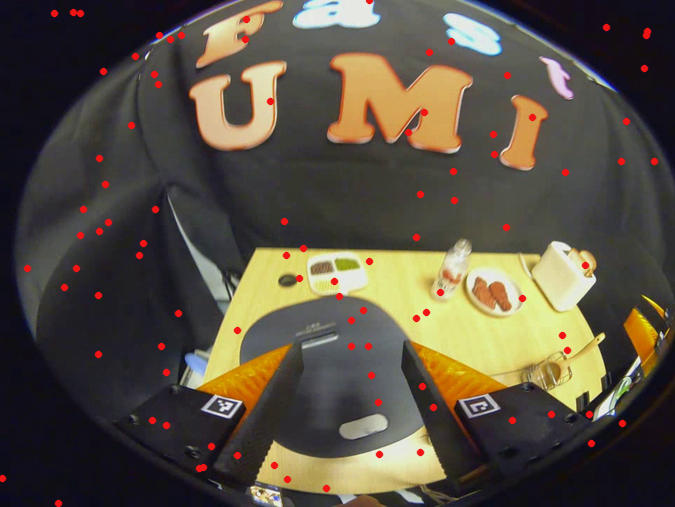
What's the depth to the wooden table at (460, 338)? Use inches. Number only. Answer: 18.0
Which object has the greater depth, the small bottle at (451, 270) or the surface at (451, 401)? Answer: small bottle at (451, 270)
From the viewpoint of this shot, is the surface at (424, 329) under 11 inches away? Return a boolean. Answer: False
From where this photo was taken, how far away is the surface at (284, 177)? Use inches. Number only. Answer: 24.5
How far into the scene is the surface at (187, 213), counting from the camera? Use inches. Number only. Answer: 29.5
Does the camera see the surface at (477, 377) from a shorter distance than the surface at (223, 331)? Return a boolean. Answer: True
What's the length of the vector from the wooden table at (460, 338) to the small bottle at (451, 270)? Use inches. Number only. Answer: 7.8
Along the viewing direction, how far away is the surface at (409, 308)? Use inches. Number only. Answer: 21.9
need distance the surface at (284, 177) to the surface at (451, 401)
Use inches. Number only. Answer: 26.6
